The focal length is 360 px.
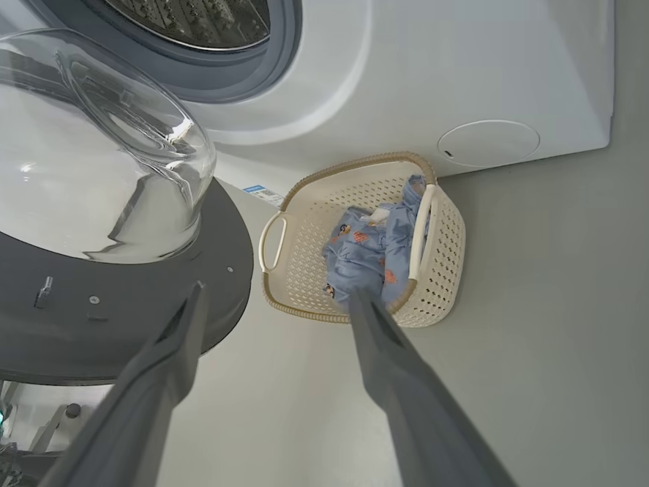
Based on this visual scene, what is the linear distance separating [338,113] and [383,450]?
437 millimetres

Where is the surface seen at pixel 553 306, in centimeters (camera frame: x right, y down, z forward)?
(24.6, 6.8, 43.3)

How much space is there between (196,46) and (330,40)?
25.2cm

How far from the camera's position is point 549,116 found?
0.386 metres

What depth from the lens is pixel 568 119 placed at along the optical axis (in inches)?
15.17

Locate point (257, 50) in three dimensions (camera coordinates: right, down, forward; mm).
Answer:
(-81, -234, 428)

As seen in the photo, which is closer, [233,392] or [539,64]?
[539,64]

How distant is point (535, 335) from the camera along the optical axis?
43.5cm

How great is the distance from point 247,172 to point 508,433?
54.6 centimetres

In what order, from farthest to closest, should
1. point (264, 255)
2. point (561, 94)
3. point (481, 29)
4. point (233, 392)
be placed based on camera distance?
point (233, 392)
point (264, 255)
point (561, 94)
point (481, 29)

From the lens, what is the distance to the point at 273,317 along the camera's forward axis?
74.8 centimetres

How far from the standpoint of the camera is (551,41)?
0.301 m

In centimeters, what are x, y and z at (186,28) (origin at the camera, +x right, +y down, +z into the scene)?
(-19.6, -31.0, 48.7)

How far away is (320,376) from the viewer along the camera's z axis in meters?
0.613

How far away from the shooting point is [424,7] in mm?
290

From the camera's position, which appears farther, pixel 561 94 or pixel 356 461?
pixel 356 461

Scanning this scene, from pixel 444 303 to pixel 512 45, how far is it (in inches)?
10.86

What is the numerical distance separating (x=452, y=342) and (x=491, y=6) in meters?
0.368

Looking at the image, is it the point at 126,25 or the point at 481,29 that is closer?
the point at 481,29

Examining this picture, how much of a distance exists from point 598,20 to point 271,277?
493 millimetres

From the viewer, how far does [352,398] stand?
0.558 meters

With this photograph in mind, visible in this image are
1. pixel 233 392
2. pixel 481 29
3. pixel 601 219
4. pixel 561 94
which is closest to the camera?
pixel 481 29

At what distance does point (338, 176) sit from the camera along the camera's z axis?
0.577 m
